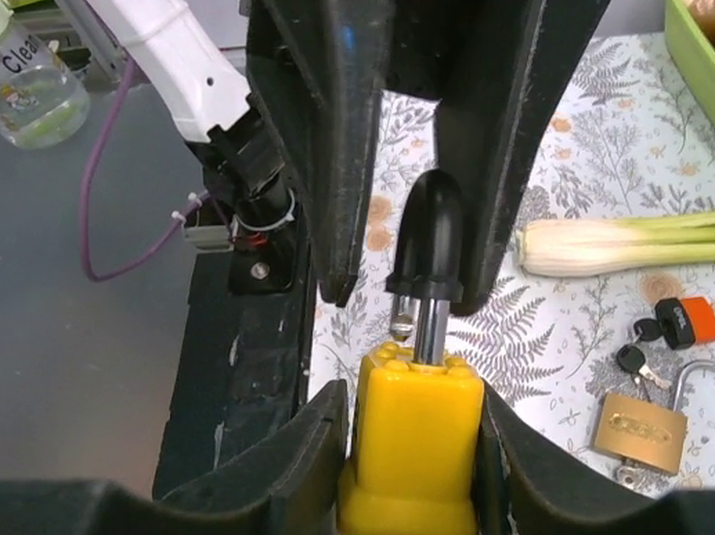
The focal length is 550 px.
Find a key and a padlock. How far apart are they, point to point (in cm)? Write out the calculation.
Key: pixel (631, 358), depth ~ 47.0 cm
Padlock: pixel (407, 473), depth ~ 10.3 cm
Offset in the image plane ~ 19.1 cm
Depth offset = 47.0 - 10.3 = 36.7 cm
Distance = sqrt(offset in the image plane**2 + depth offset**2) = sqrt(19.1**2 + 36.7**2) = 41.4 cm
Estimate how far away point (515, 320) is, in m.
0.513
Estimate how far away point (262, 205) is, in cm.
54.6
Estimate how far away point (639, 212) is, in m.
0.557
